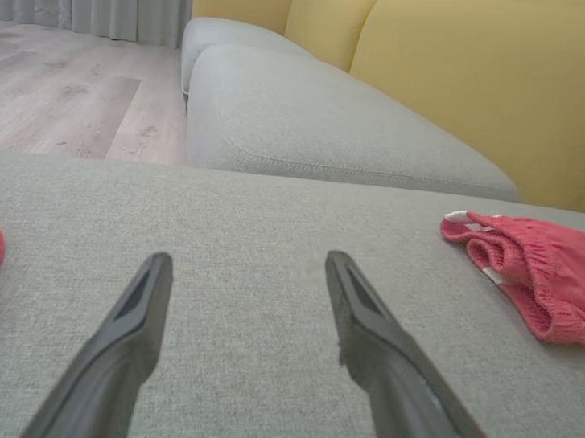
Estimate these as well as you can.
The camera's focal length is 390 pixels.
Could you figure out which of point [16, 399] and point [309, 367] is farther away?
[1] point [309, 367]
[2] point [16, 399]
[1]

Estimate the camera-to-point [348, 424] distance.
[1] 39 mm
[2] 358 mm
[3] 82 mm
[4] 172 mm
[4]

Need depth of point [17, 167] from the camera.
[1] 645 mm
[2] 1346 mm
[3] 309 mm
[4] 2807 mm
[3]

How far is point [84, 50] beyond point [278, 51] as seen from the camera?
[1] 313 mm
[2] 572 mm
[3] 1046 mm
[3]

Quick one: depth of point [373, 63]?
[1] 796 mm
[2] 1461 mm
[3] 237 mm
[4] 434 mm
[2]

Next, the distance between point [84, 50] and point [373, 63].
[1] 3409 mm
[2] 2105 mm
[2]

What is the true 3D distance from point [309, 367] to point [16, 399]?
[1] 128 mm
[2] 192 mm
[1]

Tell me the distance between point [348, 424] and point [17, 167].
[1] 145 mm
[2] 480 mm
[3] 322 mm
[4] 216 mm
[3]

